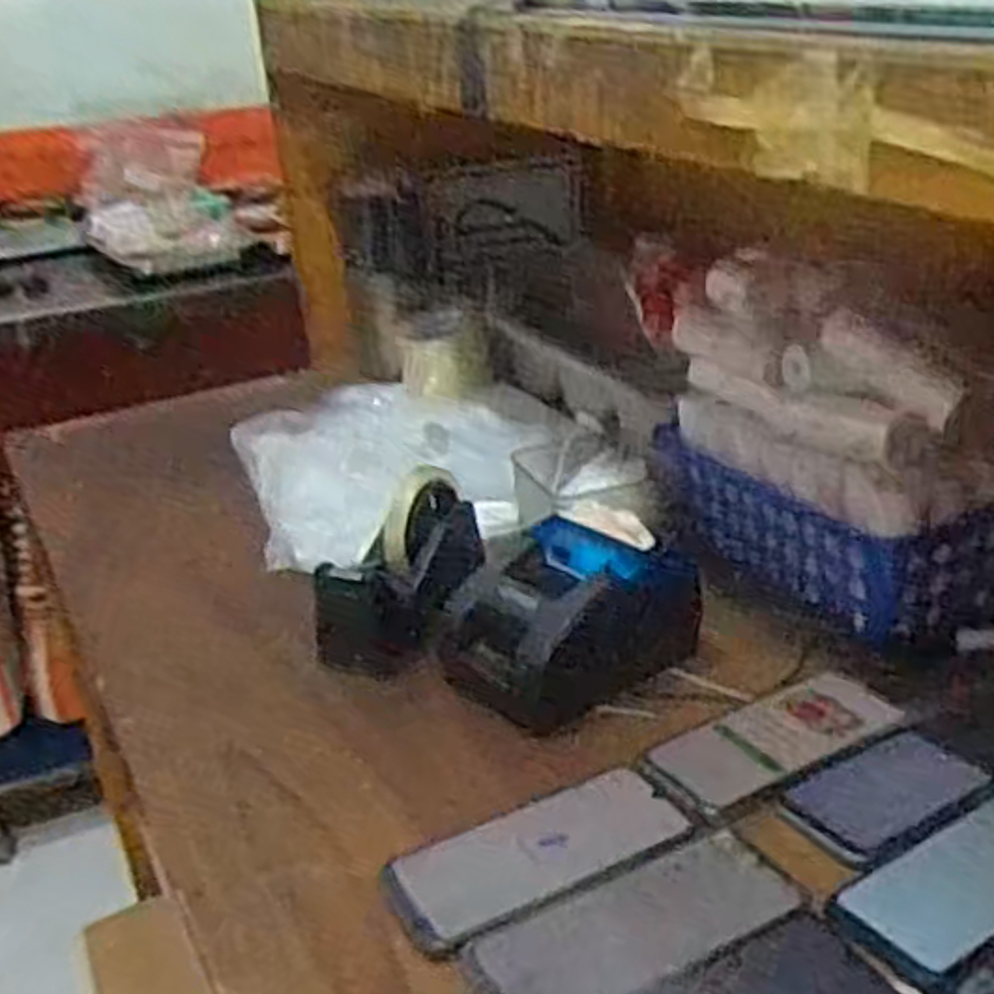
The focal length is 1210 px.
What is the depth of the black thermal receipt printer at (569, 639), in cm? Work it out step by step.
Opposite edges: (449, 683), (681, 555)
Actual size across the line of sight ≈ 18.5 cm
Apparent size = √((681 - 449)² + (683 - 555)²) = 265 px
Depth = focal length × actual size / apparent size = 1210 × 18.5 / 265 = 84.5 cm
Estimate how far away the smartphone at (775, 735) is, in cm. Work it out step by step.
Opposite edges: (670, 789), (875, 693)
Actual size across the line of sight ≈ 14.1 cm
Apparent size = √((875 - 670)² + (789 - 693)²) = 226 px
Depth = focal length × actual size / apparent size = 1210 × 14.1 / 226 = 75.5 cm
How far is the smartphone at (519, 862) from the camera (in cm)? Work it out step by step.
Opposite edges: (399, 916), (656, 789)
Actual size across the line of sight ≈ 16.0 cm
Apparent size = √((656 - 399)² + (916 - 789)²) = 287 px
Depth = focal length × actual size / apparent size = 1210 × 16.0 / 287 = 67.5 cm
